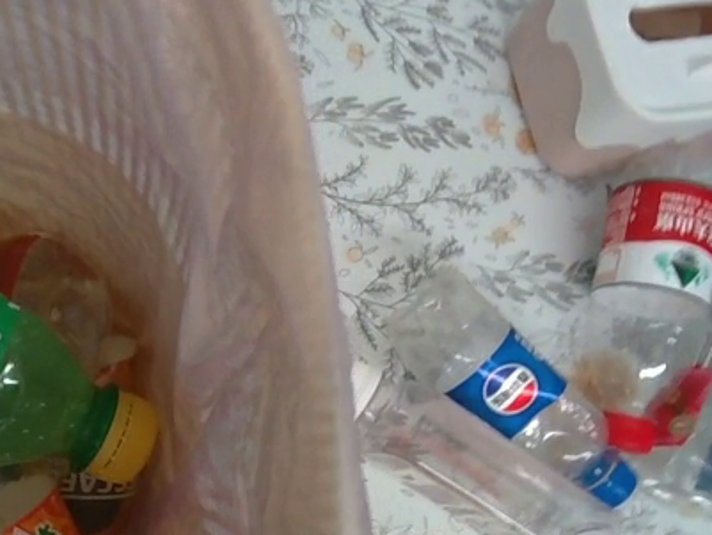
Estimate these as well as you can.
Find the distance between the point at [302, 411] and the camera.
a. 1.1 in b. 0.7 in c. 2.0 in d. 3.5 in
d
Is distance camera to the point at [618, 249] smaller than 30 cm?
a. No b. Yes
a
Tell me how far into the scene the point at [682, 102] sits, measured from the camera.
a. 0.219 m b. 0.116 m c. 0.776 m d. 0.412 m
d
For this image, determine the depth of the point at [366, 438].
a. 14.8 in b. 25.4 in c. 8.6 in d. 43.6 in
a
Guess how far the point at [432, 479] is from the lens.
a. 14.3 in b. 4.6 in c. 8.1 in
a
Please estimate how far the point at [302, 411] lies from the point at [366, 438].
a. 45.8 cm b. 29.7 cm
b
